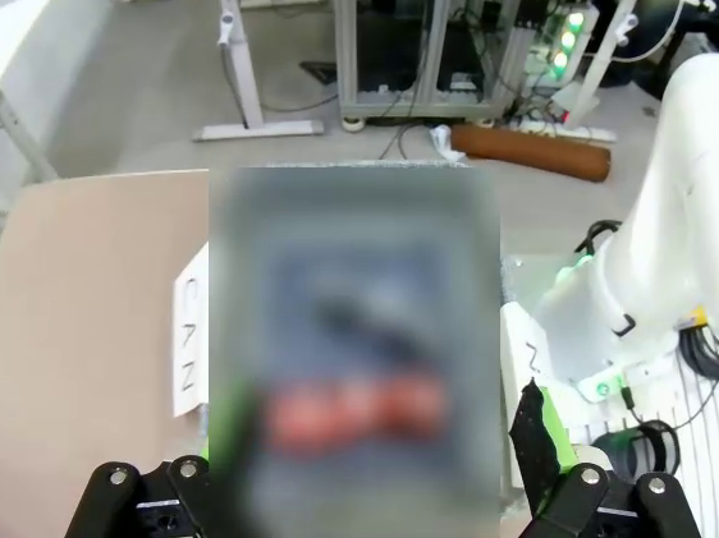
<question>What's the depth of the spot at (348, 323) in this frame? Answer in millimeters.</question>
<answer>88 millimeters from the camera.</answer>
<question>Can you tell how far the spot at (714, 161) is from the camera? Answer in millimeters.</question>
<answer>About 246 millimeters.</answer>
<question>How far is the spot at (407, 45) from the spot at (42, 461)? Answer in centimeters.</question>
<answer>Straight line: 167.0 centimeters.</answer>
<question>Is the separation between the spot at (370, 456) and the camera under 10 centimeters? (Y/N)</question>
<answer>Y</answer>
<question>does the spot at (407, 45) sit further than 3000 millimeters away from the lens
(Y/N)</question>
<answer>N</answer>
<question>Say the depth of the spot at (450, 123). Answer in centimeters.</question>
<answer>The camera is 175.4 centimeters from the spot at (450, 123).</answer>
